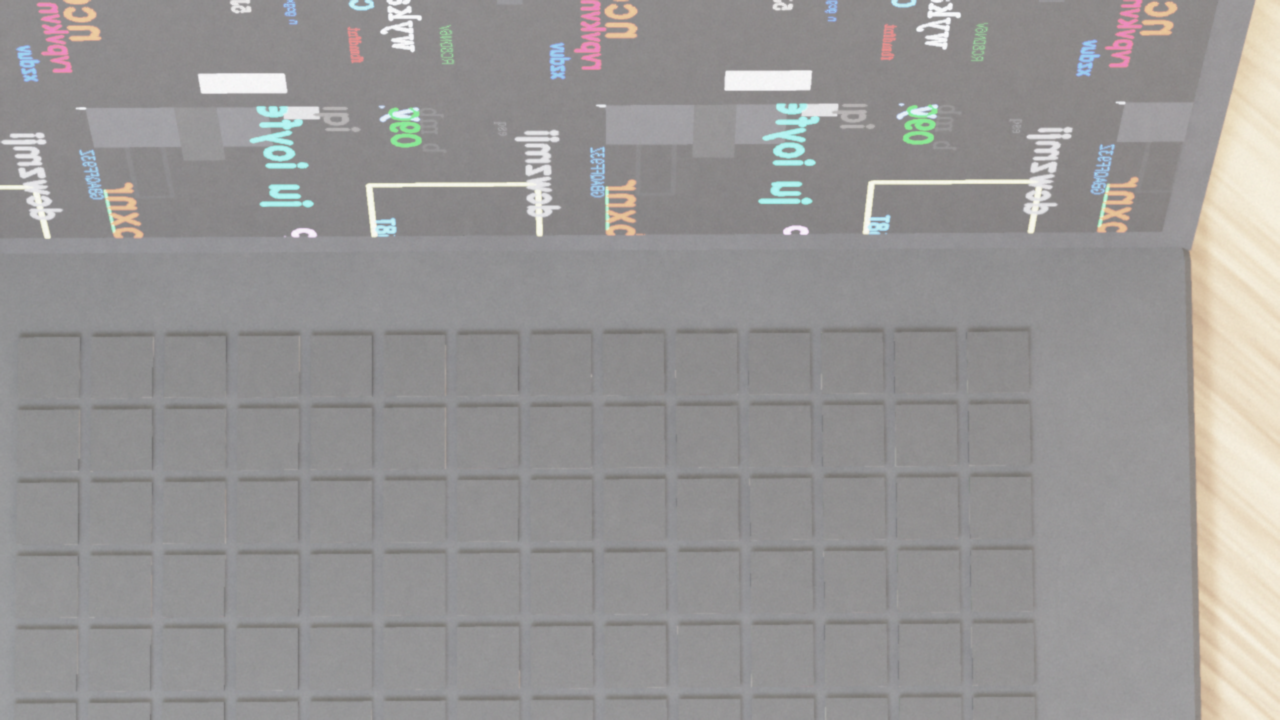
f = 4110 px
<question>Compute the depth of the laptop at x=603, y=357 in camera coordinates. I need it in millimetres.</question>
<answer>approx. 1070 mm</answer>
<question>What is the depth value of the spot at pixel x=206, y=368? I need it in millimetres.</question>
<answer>approx. 1069 mm</answer>
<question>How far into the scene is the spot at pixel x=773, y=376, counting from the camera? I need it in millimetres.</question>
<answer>approx. 1069 mm</answer>
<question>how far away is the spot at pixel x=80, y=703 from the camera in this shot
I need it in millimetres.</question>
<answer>approx. 1059 mm</answer>
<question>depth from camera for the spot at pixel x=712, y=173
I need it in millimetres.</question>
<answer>approx. 1038 mm</answer>
